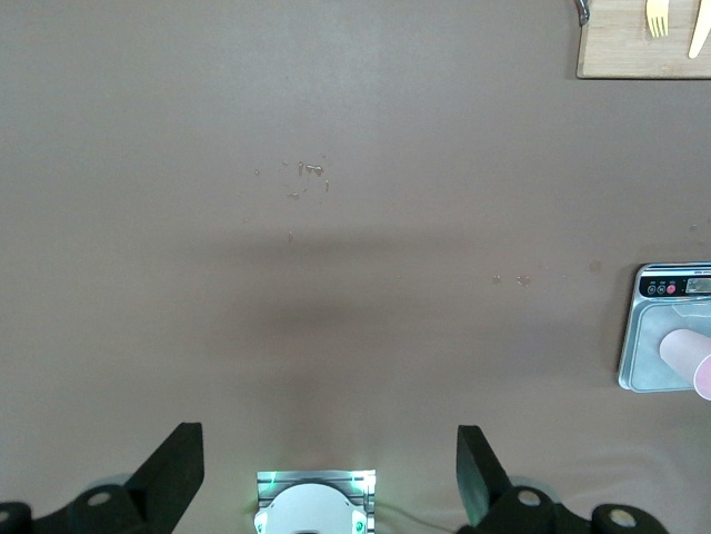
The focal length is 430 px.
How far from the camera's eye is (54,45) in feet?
1.655

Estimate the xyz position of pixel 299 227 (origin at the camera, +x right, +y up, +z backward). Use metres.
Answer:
(-0.080, 0.060, -0.583)

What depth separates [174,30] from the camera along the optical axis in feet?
1.660

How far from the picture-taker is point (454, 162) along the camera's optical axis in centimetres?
56.8

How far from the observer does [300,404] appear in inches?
26.11

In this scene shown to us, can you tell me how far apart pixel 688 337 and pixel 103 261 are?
814 mm

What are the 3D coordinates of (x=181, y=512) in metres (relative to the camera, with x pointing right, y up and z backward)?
(-0.054, -0.073, -0.130)

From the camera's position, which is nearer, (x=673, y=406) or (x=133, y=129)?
(x=133, y=129)

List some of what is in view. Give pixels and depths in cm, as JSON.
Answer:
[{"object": "scale", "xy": [658, 338], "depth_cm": 62.4}]

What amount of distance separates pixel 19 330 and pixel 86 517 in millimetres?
661

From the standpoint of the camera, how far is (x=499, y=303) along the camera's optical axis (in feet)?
2.068

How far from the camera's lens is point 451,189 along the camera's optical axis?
0.579 metres

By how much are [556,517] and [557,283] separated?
0.582m

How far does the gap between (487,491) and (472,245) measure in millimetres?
514

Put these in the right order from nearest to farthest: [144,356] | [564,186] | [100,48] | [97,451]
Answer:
[100,48]
[564,186]
[144,356]
[97,451]

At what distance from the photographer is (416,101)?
0.544 metres

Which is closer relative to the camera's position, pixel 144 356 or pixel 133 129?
pixel 133 129

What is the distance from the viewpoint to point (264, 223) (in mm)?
579
